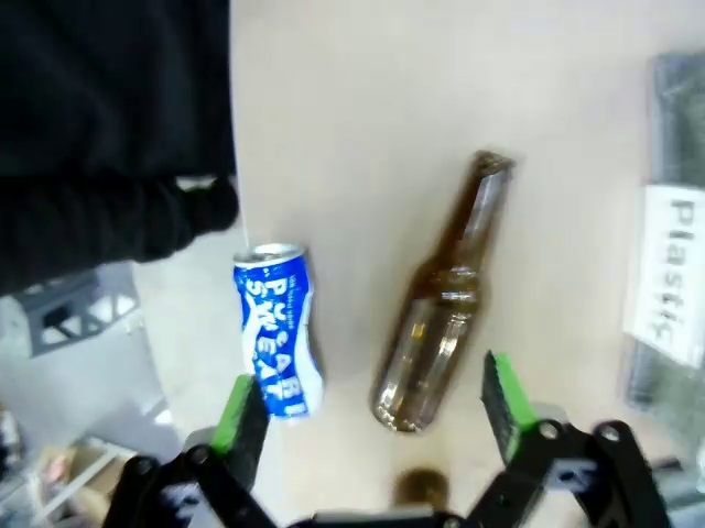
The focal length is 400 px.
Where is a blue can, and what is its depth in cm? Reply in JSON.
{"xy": [278, 344], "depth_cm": 27.8}
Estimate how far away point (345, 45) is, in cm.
24.7
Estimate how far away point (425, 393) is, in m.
0.25
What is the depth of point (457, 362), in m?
0.25
